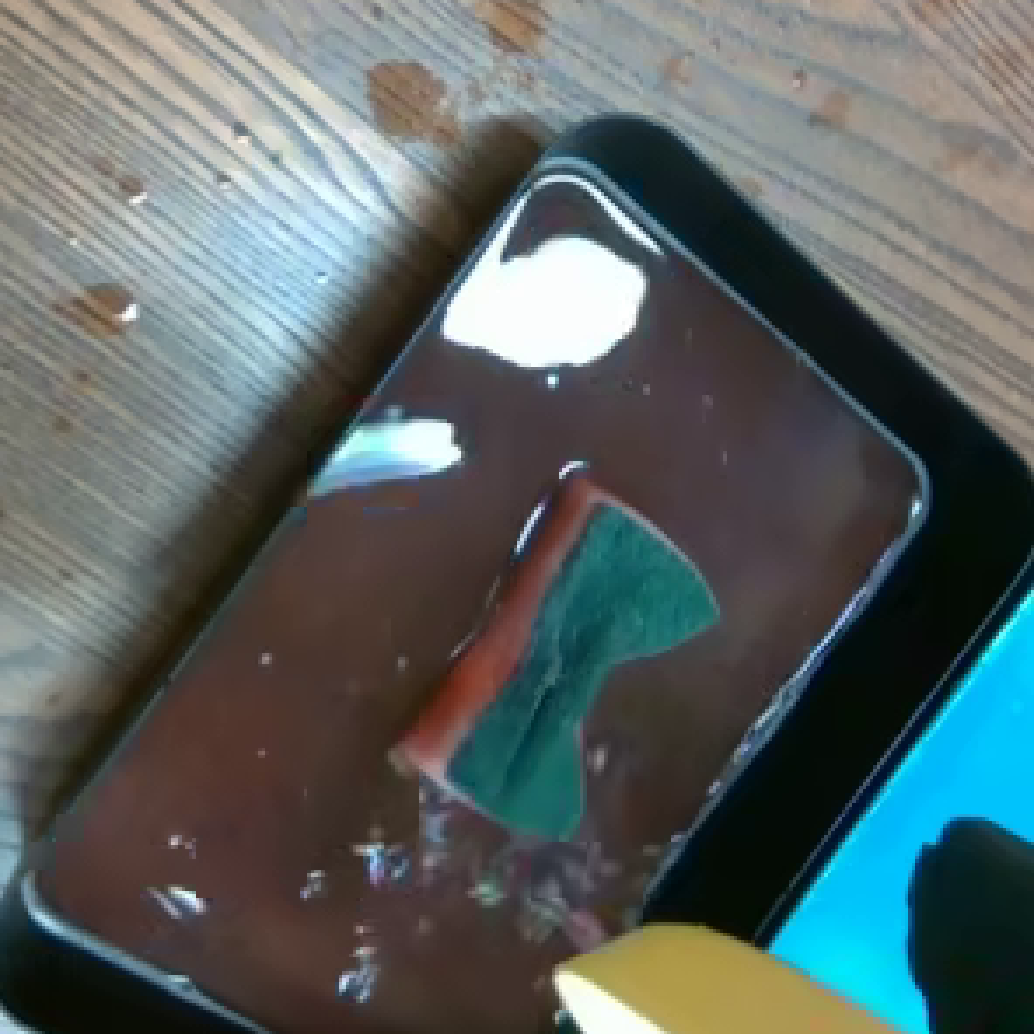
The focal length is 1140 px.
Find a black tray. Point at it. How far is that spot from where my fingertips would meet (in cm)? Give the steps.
Where the fingertips would meet: at (356, 868), depth ~ 9.5 cm
Black tray: at (784, 431), depth ~ 33.9 cm
Ahead = object depth - fingertip depth = 33.9 - 9.5 = 24.4 cm
Right of the fingertips ~ 12.6 cm
Down from the fingertips ~ -4.4 cm
Distance = sqrt(ahead**2 + right**2 + down**2) = sqrt(24.4**2 + 12.6**2 + (-4.4)**2) = 27.8 cm
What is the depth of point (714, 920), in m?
0.342
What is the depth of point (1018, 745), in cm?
38.1
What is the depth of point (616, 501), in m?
0.330
